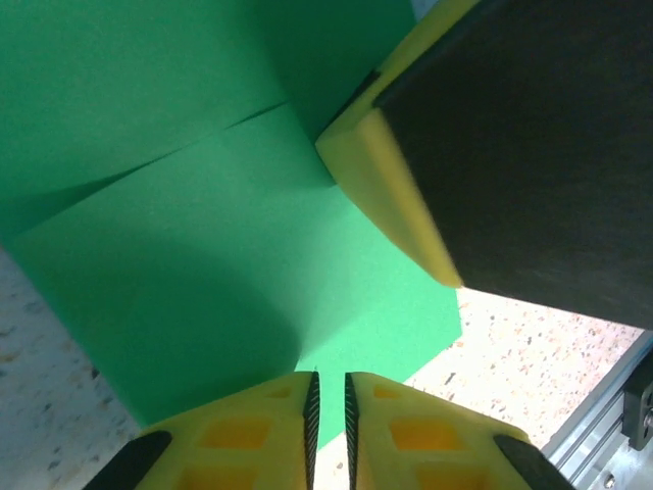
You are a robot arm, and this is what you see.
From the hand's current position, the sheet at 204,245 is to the left.
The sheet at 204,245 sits 8.1 cm from the camera.
